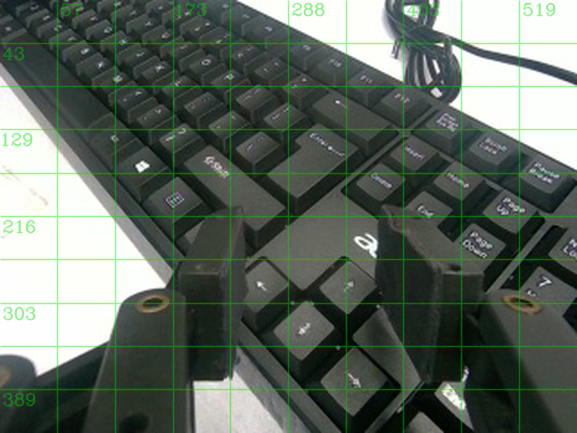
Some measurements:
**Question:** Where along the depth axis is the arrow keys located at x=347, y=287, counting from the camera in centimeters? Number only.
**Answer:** 12.0

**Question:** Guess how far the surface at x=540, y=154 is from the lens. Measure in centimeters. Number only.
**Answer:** 14.6

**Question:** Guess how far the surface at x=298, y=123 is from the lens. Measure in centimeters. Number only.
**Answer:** 16.1

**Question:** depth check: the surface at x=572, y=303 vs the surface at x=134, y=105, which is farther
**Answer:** surface at x=134, y=105

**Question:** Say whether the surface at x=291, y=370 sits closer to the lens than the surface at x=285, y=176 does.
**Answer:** yes

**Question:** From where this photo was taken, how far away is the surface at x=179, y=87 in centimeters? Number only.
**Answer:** 18.0

